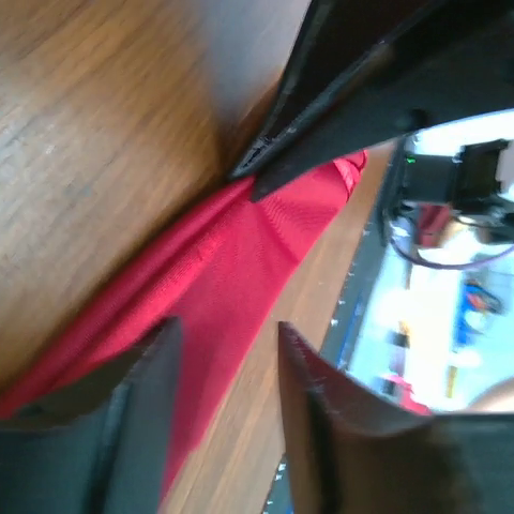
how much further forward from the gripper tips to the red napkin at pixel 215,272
About 2.4 cm.

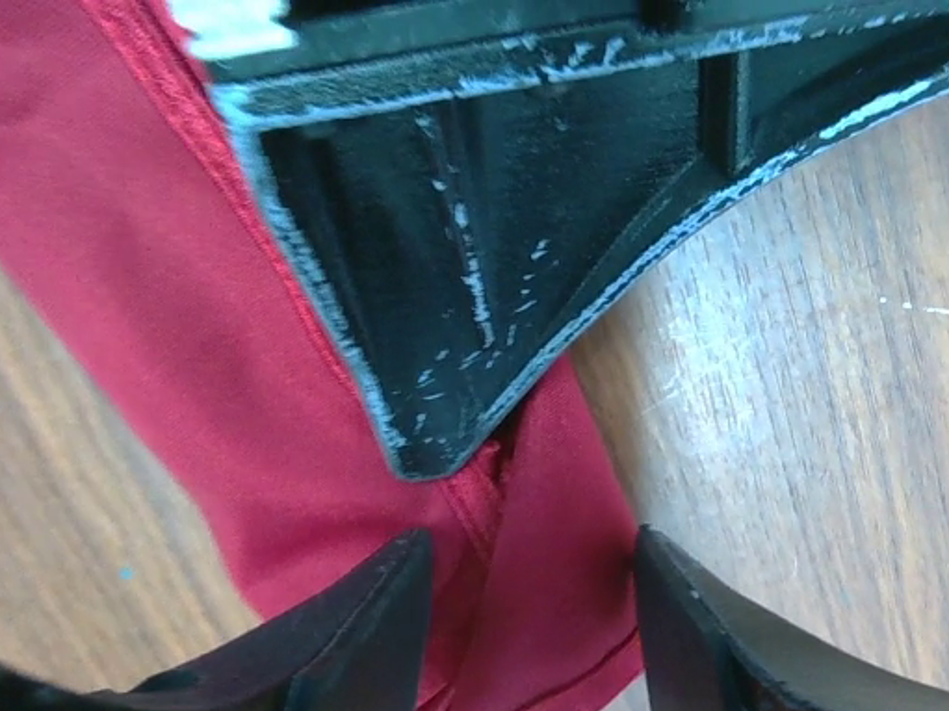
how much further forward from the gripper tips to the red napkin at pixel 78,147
About 4.2 cm.

